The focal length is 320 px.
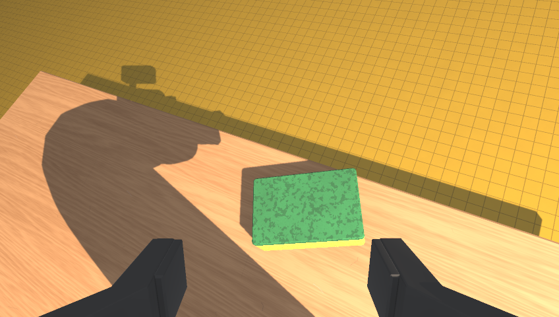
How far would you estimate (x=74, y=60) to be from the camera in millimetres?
1683

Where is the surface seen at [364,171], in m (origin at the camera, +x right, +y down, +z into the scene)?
(0.274, 0.042, 1.028)

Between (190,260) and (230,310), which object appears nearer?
(230,310)

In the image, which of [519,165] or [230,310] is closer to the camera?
[230,310]

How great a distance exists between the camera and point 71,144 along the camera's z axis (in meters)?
0.452

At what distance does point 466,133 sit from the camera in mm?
998

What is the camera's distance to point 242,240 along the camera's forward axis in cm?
32.9

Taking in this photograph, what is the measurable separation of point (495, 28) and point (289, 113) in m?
0.789

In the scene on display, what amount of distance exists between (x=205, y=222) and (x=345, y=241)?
0.507ft

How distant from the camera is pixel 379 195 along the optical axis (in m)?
0.314

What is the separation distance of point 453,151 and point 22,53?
227.9 cm

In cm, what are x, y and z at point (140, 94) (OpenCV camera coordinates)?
(-63.4, -28.9, 144.4)

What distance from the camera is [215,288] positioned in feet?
1.034

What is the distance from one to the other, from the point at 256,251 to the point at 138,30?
168.9 centimetres

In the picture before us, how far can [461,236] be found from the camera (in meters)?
0.281

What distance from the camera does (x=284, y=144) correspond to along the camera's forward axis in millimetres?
1145

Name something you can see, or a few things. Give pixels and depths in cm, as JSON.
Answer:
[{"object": "sponge", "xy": [307, 211], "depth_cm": 29.0}]

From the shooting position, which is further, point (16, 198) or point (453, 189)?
point (453, 189)
